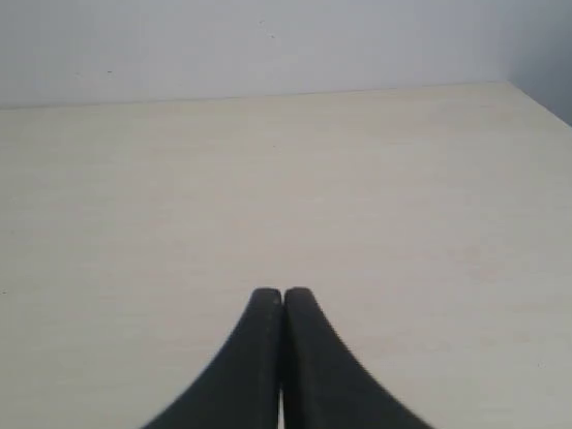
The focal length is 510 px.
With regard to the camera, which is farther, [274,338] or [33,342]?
[33,342]

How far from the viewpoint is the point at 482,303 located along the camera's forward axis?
0.363 meters

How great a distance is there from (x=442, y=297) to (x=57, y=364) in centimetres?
25.9

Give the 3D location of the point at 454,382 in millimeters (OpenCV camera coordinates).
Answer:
(100, 100, 312)

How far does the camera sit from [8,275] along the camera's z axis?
0.389 meters

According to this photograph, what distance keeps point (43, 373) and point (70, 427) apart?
45mm

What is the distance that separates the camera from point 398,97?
650mm

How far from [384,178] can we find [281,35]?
0.789 feet

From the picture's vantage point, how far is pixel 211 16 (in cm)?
58.9

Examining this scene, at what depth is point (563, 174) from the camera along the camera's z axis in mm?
500

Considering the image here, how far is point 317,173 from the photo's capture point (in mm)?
504

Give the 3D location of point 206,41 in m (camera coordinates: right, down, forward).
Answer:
(-0.096, -0.209, 0.607)

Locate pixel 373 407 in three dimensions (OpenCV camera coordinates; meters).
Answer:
(0.012, 0.027, 0.073)

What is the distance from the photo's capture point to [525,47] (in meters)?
0.662

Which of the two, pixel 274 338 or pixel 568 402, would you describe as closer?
pixel 274 338

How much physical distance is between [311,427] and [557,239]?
413 mm

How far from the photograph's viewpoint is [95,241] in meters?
0.421

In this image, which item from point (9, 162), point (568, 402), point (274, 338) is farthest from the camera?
point (9, 162)

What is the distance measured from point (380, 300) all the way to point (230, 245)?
0.417ft

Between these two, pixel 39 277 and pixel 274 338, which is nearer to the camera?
pixel 274 338

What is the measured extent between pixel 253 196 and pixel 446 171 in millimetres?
193

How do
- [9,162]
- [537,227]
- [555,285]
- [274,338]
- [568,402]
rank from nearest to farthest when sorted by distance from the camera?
[274,338]
[568,402]
[555,285]
[537,227]
[9,162]

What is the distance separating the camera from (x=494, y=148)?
0.541 m
